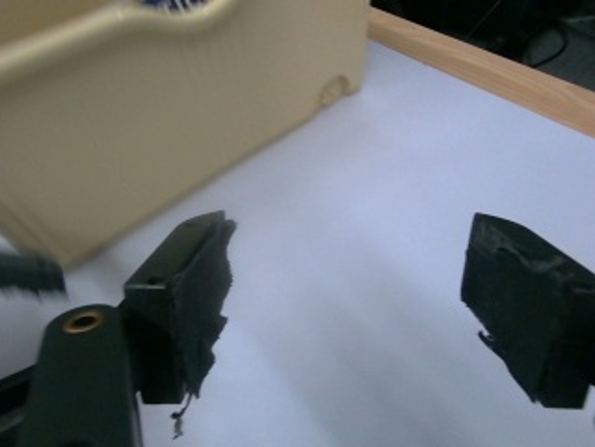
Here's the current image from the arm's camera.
[INFO] the spot at pixel (30,53) depth from viewpoint: 202 millimetres.
[INFO] dist the spot at pixel (339,69) to the spot at pixel (30,53): 248 millimetres.
[INFO] depth of the spot at pixel (530,179): 318 millimetres.
[INFO] sensor-to-spot at pixel (391,339) distance: 250 millimetres.
